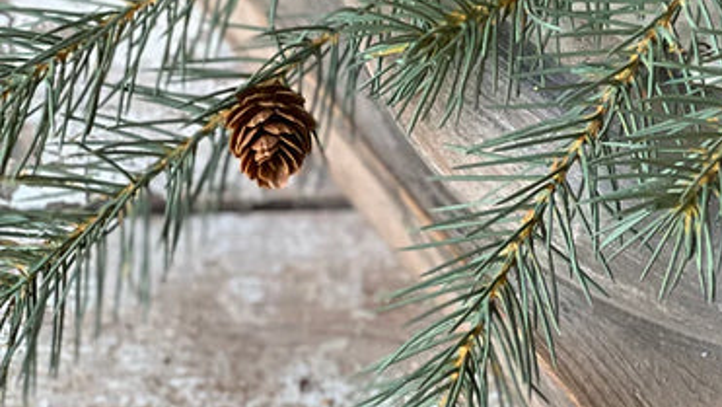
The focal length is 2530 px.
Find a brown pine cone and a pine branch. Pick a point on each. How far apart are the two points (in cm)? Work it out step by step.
Brown pine cone: at (269, 133), depth ≈ 63.1 cm
Pine branch: at (493, 314), depth ≈ 61.2 cm
Gap in the image plane ≈ 7.2 cm
Depth gap = 63.1 - 61.2 = 1.9 cm
Straight-line distance = √(gap in the image plane² + depth gap²) = √(7.2² + 1.9²) = 7.4 cm
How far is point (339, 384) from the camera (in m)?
0.768
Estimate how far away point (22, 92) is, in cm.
64.9
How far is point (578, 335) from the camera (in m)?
0.692
